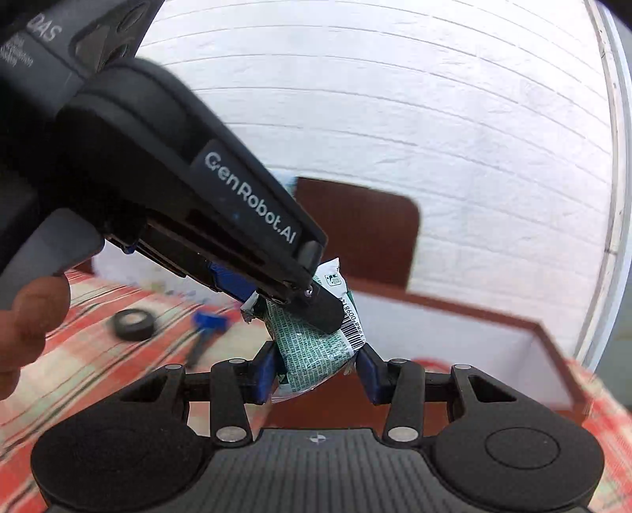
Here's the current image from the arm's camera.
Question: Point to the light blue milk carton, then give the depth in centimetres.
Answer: Not in frame

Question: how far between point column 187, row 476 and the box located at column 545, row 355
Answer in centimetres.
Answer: 34.8 centimeters

